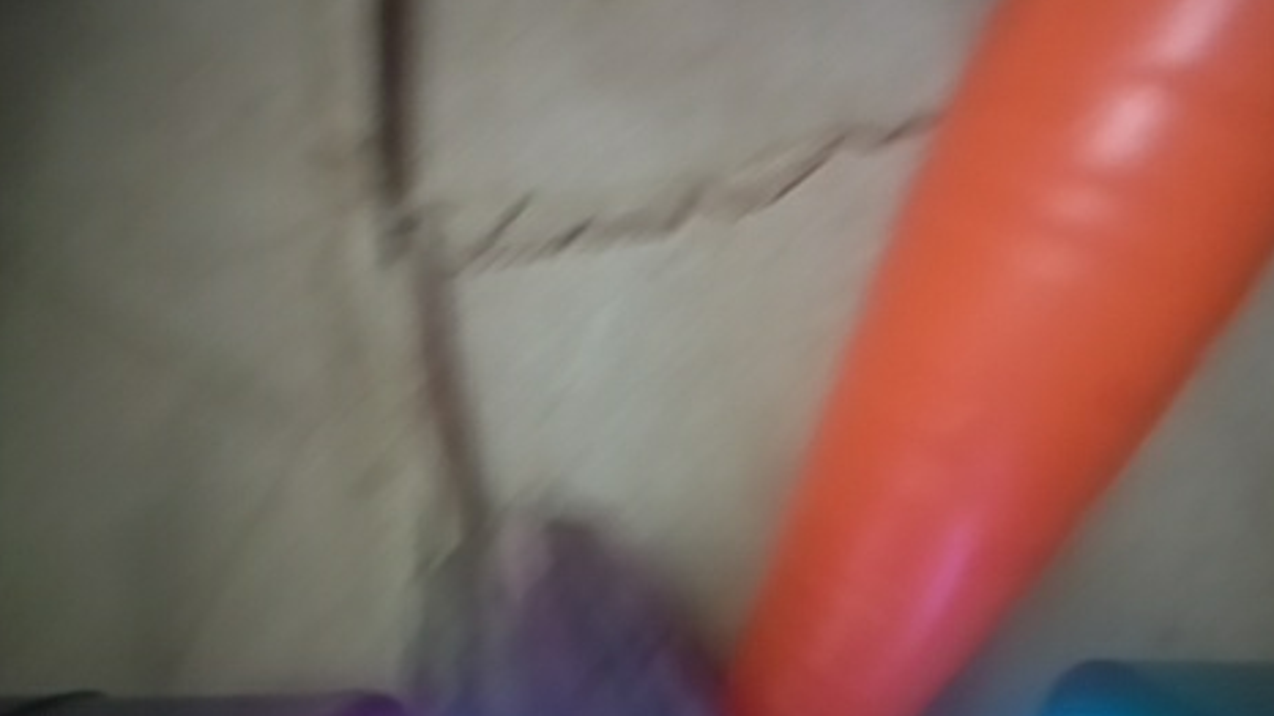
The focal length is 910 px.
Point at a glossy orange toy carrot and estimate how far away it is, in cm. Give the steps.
Position in the image: (1078, 285)
Endpoints: (893, 234), (1161, 413)
Size in pixels = sqrt((1161 - 893)^2 + (413 - 234)^2) = 322 px
Physical size: about 2.5 cm
Depth = focal length * physical size / size in pixels = 910 * 2.5 / 322 = 7.1 cm
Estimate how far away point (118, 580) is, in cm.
8.3
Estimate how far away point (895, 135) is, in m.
0.086
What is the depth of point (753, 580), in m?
0.085
